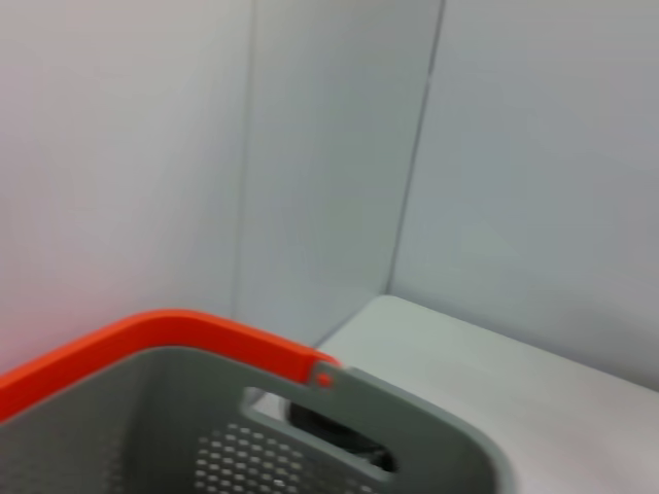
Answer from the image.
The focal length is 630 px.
### I need to know: is point (80, 203) over 0.7 m from the camera? Reply YES or NO.
NO

### how far behind point (227, 442), depth-wise, is point (340, 238)?
~0.283 m

### Estimate the distance between the camera and point (471, 76).
~0.778 m

### Relative to the camera, is point (600, 399) nearer than point (77, 183)? Reply YES or NO.
NO

### Is distance camera to point (380, 243) smaller than 1 m? Reply YES or NO.
YES

### What's the spatial distance between point (340, 238) and point (227, 442)?
~0.332 m

